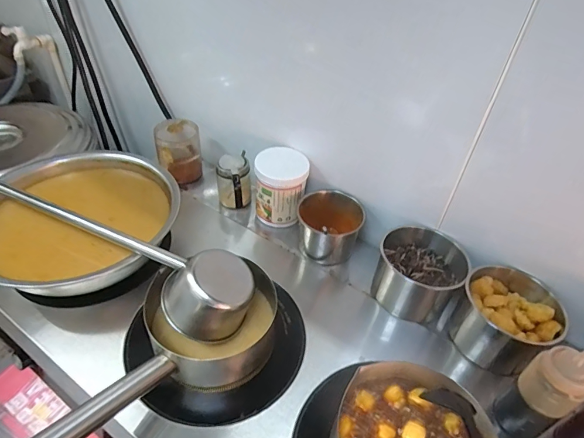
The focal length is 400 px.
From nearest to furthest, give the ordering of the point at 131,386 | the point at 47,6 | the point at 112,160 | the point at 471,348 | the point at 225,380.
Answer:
the point at 131,386 < the point at 225,380 < the point at 471,348 < the point at 112,160 < the point at 47,6

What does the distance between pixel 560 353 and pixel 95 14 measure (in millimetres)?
1237

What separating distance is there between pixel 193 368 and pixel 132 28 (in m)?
0.903

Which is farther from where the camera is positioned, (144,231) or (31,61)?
(31,61)

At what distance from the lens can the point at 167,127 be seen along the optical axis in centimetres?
95.2

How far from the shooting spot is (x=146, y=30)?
1.094m

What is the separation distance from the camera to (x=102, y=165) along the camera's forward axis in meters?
0.845

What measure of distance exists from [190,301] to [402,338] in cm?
45.2

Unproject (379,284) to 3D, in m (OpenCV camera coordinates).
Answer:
(0.168, 0.126, 0.761)

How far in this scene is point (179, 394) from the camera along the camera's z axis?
633mm

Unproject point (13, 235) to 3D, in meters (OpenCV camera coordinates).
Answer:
(-0.490, 0.028, 0.701)

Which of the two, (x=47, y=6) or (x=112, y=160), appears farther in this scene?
(x=47, y=6)

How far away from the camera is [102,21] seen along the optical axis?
105.3cm

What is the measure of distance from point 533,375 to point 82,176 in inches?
33.94

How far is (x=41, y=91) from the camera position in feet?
4.212

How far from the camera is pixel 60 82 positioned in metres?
1.301

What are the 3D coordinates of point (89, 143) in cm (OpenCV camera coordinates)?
(-52.4, -19.5, 103.2)

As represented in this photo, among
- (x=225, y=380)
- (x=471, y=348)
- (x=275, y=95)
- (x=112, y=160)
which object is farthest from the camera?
(x=275, y=95)

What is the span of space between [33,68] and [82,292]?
0.877 meters

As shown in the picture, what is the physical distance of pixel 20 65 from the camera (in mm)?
1111

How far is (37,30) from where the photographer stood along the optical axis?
111.2 cm

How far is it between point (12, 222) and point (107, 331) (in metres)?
0.266

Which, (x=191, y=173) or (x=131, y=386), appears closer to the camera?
(x=131, y=386)
